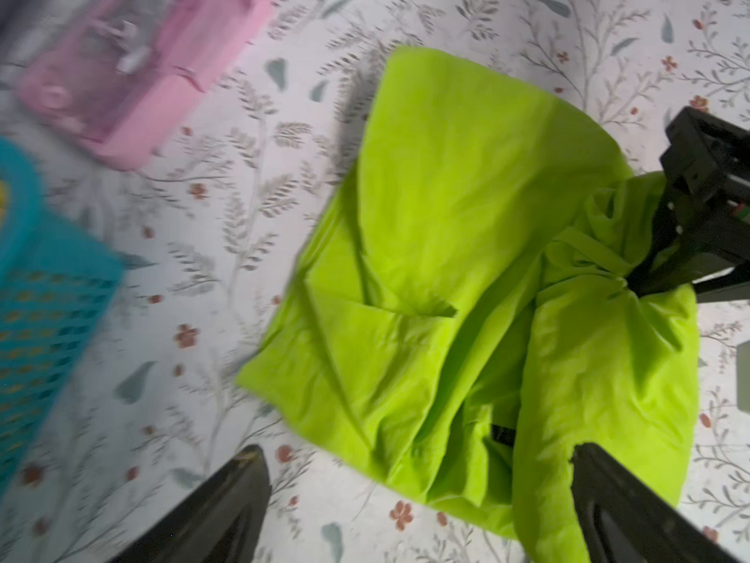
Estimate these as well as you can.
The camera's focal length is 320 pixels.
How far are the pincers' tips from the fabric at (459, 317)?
About 141 mm from the fabric at (459, 317).
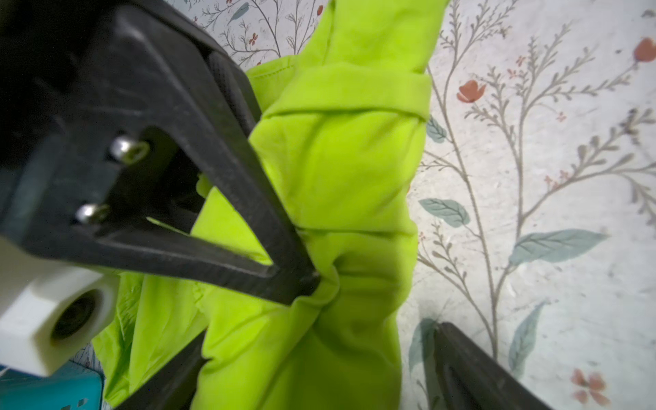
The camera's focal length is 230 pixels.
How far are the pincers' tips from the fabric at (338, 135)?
About 75 mm from the fabric.
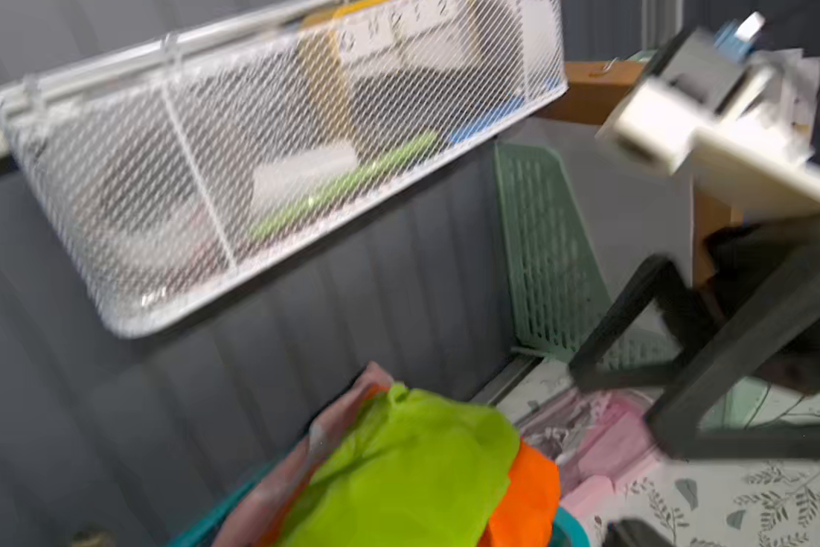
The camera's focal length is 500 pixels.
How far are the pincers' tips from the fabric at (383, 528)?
About 233 mm from the fabric at (383, 528).
